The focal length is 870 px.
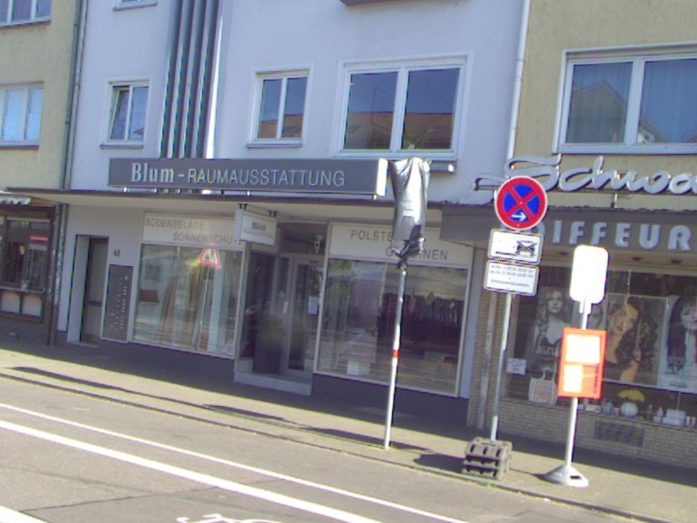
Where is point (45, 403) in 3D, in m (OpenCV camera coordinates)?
(-4.02, 1.83, 11.60)

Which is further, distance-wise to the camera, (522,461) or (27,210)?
(27,210)

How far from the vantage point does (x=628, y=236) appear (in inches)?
418

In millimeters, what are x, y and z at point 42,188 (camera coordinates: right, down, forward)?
(-6738, -1510, 19713)

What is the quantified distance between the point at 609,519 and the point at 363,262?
7.35 meters

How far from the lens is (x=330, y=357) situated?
15208 mm

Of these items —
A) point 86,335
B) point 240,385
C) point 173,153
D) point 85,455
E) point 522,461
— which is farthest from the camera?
point 86,335

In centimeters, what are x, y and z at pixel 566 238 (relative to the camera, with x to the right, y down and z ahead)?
(279, -28, 1103)

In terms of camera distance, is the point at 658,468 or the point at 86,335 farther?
the point at 86,335

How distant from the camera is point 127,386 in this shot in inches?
560

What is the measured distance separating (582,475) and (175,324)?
9.82 m

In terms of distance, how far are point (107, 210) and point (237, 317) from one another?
14.1ft

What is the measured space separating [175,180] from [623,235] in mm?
8031

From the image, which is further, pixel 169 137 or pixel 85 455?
pixel 169 137

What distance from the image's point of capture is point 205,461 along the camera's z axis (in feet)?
28.4

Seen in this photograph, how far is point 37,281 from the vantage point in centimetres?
1990

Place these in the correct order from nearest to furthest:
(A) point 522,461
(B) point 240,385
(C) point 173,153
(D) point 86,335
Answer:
(A) point 522,461, (B) point 240,385, (C) point 173,153, (D) point 86,335

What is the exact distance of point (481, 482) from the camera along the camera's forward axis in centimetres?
931

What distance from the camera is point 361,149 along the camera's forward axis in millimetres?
14896

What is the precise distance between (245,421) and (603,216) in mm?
5388

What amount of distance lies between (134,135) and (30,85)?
12.3 ft

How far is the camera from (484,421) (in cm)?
1297

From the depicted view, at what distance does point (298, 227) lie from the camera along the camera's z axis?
16486mm
